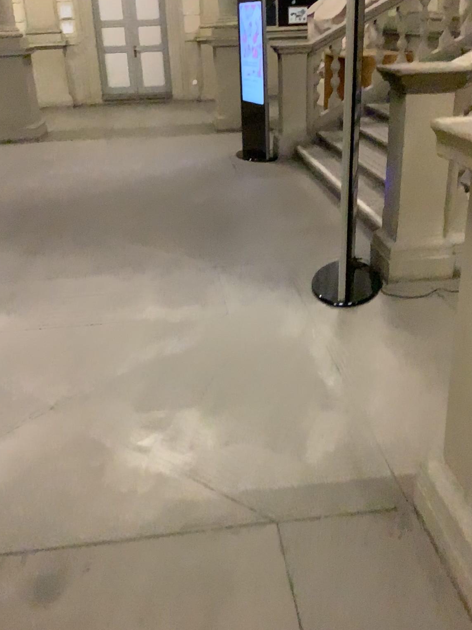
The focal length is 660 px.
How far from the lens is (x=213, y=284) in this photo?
4.29 meters

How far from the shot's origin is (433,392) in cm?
295

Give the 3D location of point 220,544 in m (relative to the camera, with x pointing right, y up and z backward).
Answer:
(-0.05, -0.75, -2.17)

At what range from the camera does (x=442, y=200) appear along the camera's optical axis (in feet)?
13.6

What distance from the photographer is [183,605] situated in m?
1.95

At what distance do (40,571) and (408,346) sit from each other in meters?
2.09

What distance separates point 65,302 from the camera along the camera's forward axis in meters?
4.12

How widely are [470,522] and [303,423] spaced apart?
39.1 inches

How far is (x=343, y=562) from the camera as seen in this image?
81.4 inches

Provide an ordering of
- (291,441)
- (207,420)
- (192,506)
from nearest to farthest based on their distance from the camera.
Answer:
1. (192,506)
2. (291,441)
3. (207,420)

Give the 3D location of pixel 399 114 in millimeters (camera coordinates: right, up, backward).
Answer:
(973, 1196, -3887)

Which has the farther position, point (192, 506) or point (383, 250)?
point (383, 250)

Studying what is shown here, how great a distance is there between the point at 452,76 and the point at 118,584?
10.2ft

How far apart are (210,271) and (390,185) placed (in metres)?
1.32

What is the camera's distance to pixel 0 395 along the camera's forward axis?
3.13 meters

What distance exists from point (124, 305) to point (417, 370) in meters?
1.82

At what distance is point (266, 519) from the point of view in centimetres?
227

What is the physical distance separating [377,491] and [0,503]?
137cm

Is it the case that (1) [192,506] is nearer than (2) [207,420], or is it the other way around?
(1) [192,506]

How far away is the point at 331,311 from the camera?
150 inches

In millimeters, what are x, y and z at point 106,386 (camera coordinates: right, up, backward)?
(-623, -340, -3163)

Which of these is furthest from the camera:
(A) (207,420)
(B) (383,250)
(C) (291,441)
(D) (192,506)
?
(B) (383,250)

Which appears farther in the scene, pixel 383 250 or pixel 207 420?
pixel 383 250
